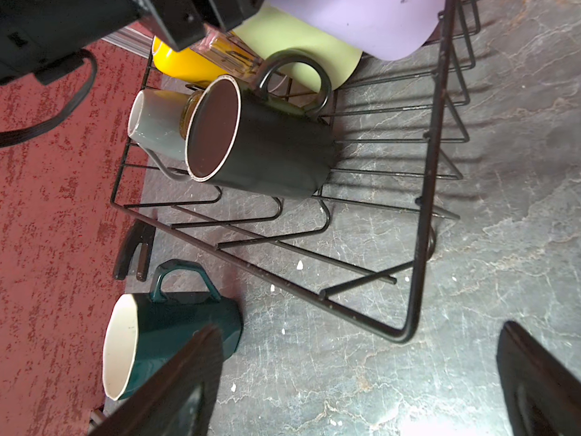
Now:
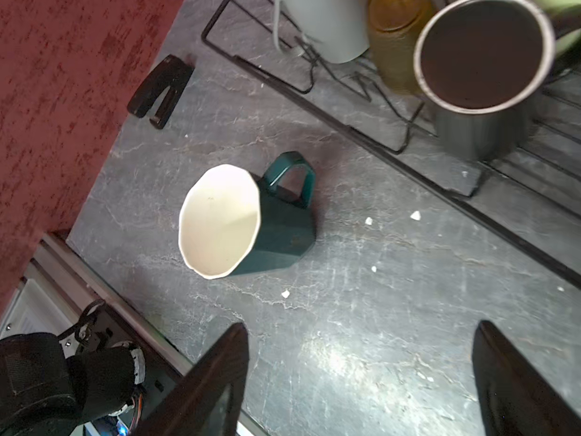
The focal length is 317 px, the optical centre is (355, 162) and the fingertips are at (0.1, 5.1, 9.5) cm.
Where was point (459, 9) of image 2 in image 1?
[204, 100]
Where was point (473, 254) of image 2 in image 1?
[342, 280]
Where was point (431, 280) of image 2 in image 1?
[320, 321]
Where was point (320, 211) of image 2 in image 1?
[242, 297]
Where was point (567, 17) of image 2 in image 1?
[268, 65]
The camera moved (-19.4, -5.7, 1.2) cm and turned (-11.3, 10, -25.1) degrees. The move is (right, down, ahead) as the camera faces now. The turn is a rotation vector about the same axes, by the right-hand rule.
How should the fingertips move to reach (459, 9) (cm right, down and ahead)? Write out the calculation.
Same point in image 1: (204, 100)
Lens distortion: small
Without the rotation = (204, 100) rotated by (11.3, -10, 25.1) degrees = (179, -62)
Disparity in x = 179 − 459 = -280 px
Pixels from centre = 179 − 355 = -176 px
Depth = (focal length × move right − pixels from centre × move ahead) ÷ disparity = (317 × (-19.4) − (-176) × 1.2) ÷ (-280) = (-6149.8 − (-211.2)) ÷ (-280) = -5938.6 ÷ (-280) = 21.2 cm
Right of the camera ≈ 7.0 cm
Down from the camera ≈ -9.5 cm
From the fingertips = (right, down, depth) − fingertips = (7.0, -9.5, 21.2) − (0.1, 5.1, 9.5) = (6.9, -14.6, 11.7) cm
Between the fingers? no
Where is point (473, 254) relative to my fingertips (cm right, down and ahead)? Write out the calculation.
Same point in image 1: (342, 280)
Lens distortion: small
Without the rotation = (342, 280) rotated by (11.3, -10, 25.1) degrees = (254, 189)
Disparity in x = 254 − 473 = -219 px
Pixels from centre = 254 − 355 = -101 px
Depth = (focal length × move right − pixels from centre × move ahead) ÷ disparity = (317 × (-19.4) − (-101) × 1.2) ÷ (-219) = (-6149.8 − (-121.2)) ÷ (-219) = -6028.6 ÷ (-219) = 27.5 cm
Right of the camera ≈ 10.3 cm
Down from the camera ≈ 7.5 cm
From the fingertips = (right, down, depth) − fingertips = (10.3, 7.5, 27.5) − (0.1, 5.1, 9.5) = (10.2, 2.4, 18.0) cm
Between the fingers? no
